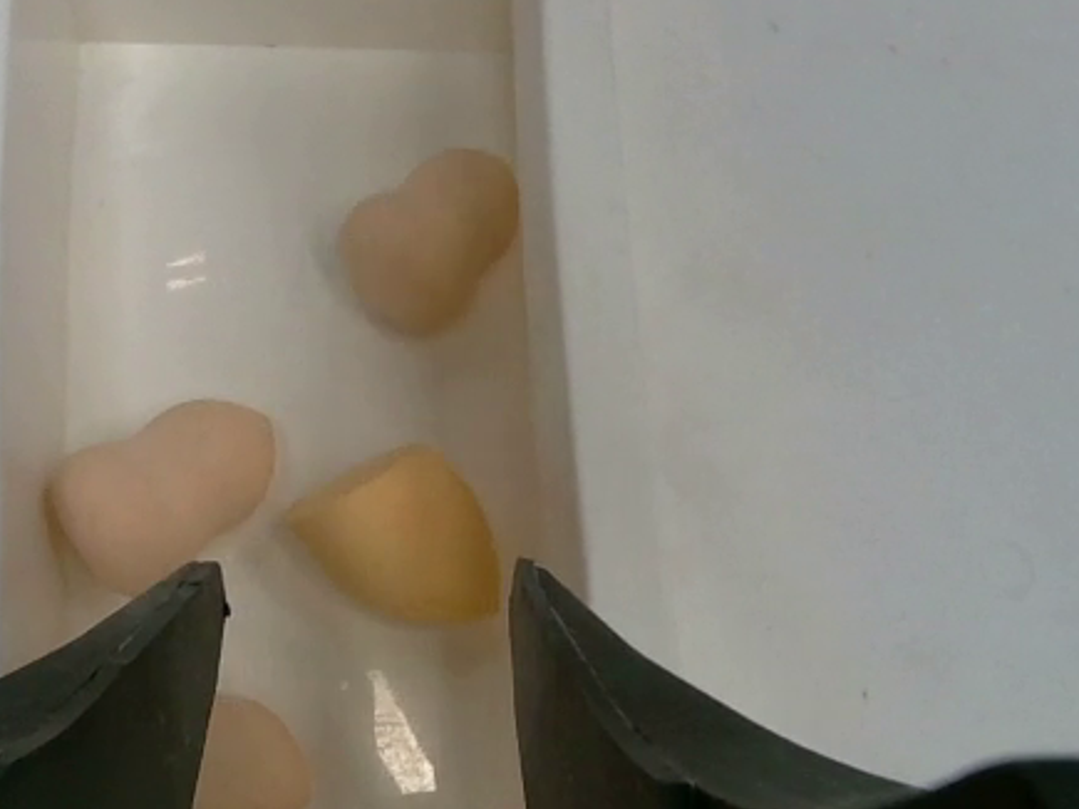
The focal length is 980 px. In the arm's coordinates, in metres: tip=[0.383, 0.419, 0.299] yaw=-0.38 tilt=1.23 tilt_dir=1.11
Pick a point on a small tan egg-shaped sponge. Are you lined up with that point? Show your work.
Small tan egg-shaped sponge: at (400, 537)
Spot straight below the gripper: (288, 677)
Gap right in the image ≈ 0.023 m
Gap up in the image ≈ 0.030 m
Image right, in the arm's axes = (cos(yaw), sin(yaw)) = (cos(-0.38), sin(-0.38)) = (0.929, -0.371)
Image up, in the arm's axes = (-sin(yaw), cos(yaw)) = (0.371, 0.929)
Move = gap right × image right + gap up × image up = 0.023 × (0.929, -0.371) + 0.030 × (0.371, 0.929) = (0.032, 0.019) m
Target = tip + move = (0.383, 0.419) + (0.032, 0.019) = (0.415, 0.438) m
Distance to move = √(0.032² + 0.019²) = 0.037 m
Lined up (within 0.02 m)? 0.037 ≥ 0.02, so no
